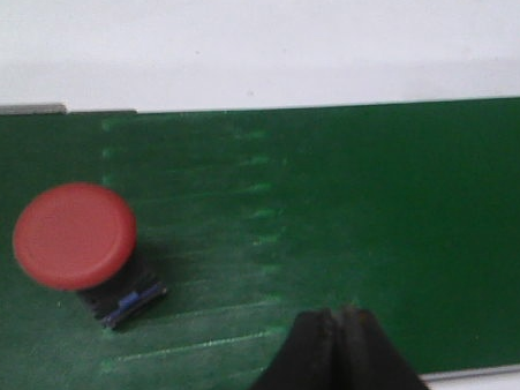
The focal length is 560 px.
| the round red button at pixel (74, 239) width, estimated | 4.0 centimetres |
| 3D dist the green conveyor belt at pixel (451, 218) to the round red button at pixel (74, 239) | 17.8 centimetres |
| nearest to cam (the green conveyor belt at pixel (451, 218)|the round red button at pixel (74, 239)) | the round red button |
